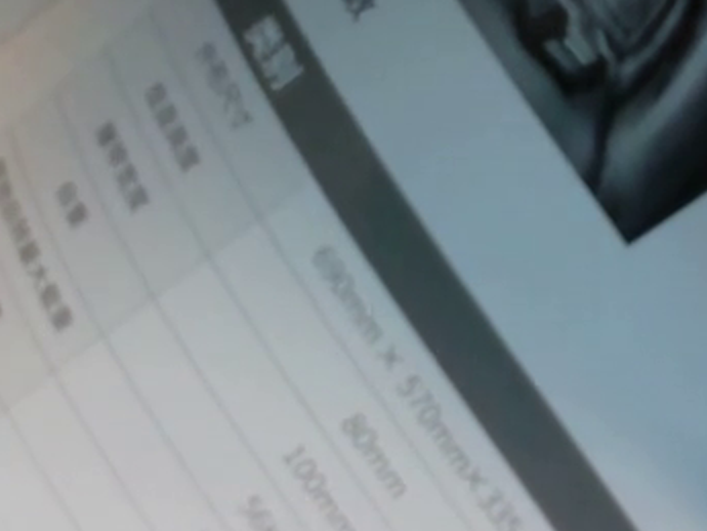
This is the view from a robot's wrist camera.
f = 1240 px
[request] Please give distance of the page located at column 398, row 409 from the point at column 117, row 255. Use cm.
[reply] Roughly 3.8 centimetres.
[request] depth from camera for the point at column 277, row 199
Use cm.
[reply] Roughly 13.7 centimetres.
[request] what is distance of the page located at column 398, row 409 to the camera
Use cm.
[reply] Roughly 13.1 centimetres.
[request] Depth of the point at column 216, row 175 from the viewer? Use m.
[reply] Roughly 0.140 metres.
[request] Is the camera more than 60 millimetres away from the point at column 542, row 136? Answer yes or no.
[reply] Yes.
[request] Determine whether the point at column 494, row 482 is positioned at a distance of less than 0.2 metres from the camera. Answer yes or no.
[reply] Yes.
